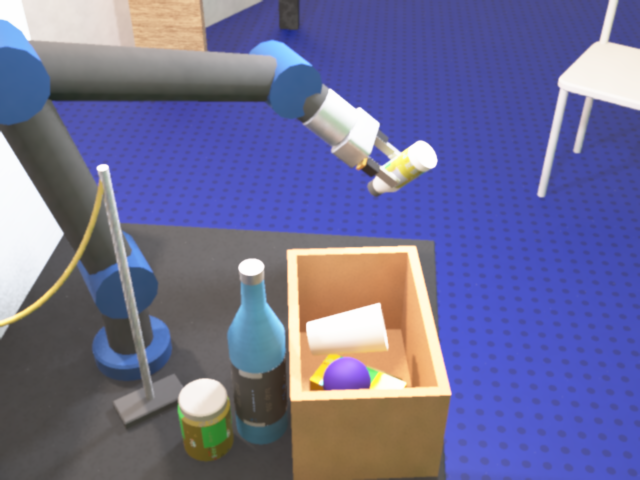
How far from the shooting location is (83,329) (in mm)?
1264

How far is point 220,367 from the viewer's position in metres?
1.196

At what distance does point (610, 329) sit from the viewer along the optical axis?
7.256 ft

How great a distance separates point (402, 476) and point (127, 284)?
0.457m

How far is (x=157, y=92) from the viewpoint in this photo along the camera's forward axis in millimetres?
1004

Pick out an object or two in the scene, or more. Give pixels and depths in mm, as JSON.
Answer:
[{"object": "jar", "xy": [205, 420], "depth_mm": 1000}]

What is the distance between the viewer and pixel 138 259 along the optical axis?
3.549 ft

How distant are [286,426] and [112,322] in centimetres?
30.5

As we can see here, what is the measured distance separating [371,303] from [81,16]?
2.639 metres

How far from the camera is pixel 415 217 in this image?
104.54 inches

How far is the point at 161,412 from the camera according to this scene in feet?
3.680

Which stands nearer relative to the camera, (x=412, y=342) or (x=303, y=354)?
(x=412, y=342)

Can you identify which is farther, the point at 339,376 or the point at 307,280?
the point at 307,280

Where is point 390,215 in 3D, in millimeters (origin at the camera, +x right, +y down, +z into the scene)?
(251, -87, 2665)

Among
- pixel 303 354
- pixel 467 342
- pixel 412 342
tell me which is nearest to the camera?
pixel 412 342

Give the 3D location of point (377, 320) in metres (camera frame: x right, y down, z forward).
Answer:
(0.082, 0.115, 1.068)

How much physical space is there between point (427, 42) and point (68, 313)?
9.824 ft

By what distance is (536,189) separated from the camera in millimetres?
2798
